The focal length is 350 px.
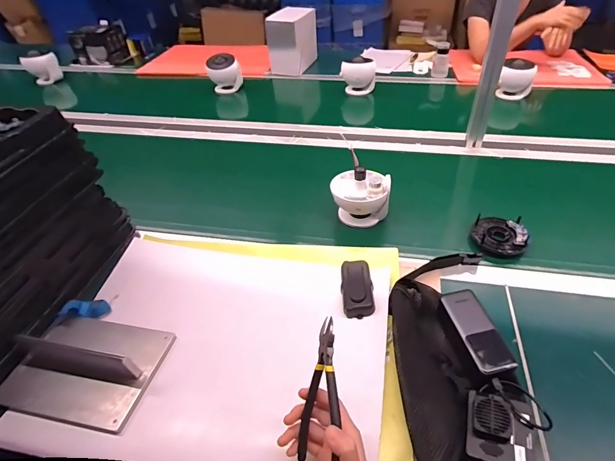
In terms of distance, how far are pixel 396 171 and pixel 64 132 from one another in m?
0.735

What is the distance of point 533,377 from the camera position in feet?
1.502

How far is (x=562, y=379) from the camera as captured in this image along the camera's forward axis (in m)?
0.451

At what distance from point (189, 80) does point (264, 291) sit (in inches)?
47.00

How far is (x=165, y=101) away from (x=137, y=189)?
917 millimetres

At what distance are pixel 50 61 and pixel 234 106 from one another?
0.742 meters

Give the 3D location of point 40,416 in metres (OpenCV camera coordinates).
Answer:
(-0.347, 0.244, 0.495)

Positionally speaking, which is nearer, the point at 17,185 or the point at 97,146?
the point at 17,185

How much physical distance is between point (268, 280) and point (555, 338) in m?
0.461

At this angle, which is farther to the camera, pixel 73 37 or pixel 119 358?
pixel 73 37

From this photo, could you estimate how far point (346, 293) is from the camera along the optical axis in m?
0.570

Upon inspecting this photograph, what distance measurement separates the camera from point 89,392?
1.675 feet

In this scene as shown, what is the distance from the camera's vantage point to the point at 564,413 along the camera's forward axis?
425 millimetres

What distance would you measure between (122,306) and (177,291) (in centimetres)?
9.0

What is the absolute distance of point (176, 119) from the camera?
1138 millimetres

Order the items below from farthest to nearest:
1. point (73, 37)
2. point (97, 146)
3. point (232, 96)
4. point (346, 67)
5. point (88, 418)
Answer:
point (73, 37)
point (232, 96)
point (346, 67)
point (97, 146)
point (88, 418)

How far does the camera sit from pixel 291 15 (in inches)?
51.83

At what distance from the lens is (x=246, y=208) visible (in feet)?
2.955

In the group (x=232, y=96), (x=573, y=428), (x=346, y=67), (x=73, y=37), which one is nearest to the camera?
(x=573, y=428)

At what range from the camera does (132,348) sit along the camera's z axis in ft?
1.795

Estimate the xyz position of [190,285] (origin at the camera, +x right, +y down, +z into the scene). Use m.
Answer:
(-0.200, 0.095, 0.632)

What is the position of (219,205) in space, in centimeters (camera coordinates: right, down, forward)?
(-20.8, -6.2, 87.5)

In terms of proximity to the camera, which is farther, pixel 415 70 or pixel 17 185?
pixel 415 70
